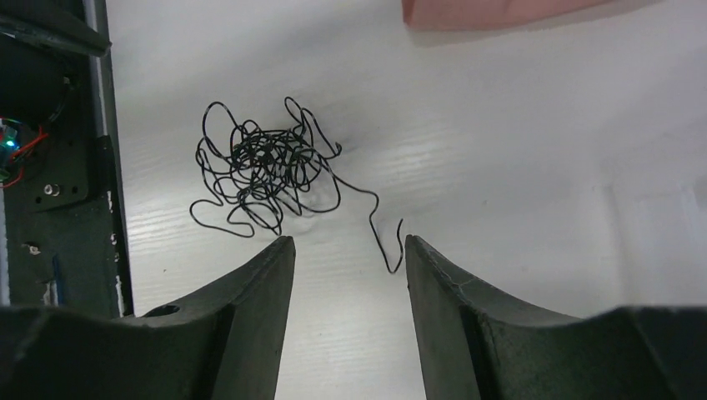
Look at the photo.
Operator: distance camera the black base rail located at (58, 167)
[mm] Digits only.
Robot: 294
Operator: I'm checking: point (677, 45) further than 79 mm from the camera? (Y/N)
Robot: Y
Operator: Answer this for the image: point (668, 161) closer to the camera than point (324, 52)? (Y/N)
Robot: Y
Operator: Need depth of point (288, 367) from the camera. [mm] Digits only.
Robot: 241
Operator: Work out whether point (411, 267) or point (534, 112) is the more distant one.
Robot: point (534, 112)
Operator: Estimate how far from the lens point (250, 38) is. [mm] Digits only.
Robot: 268
